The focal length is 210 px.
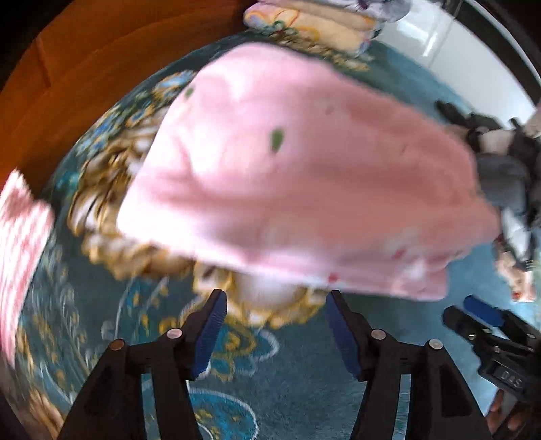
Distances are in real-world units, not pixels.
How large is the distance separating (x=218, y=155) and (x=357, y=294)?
17.8 cm

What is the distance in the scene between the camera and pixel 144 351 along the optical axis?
0.061 metres

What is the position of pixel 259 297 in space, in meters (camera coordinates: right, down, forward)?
(-0.011, 0.062, 0.189)

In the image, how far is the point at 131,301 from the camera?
0.589 feet

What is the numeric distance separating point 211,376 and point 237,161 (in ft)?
0.625

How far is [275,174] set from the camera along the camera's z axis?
0.147m

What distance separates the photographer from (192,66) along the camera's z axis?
300 mm

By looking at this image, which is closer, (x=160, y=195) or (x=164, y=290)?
(x=160, y=195)

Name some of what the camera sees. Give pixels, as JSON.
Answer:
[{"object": "pink-and-white checked cloth", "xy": [20, 244]}]

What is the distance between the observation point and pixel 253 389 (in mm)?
152

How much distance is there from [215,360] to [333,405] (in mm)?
124

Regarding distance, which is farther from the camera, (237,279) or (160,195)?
(237,279)

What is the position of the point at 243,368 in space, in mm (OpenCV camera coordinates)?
(-26, 126, 161)

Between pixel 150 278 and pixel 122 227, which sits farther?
pixel 150 278

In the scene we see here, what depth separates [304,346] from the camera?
170 millimetres

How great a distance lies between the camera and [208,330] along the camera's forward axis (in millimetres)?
84

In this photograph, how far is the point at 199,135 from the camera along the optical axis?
0.146 metres

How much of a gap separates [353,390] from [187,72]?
1.774ft
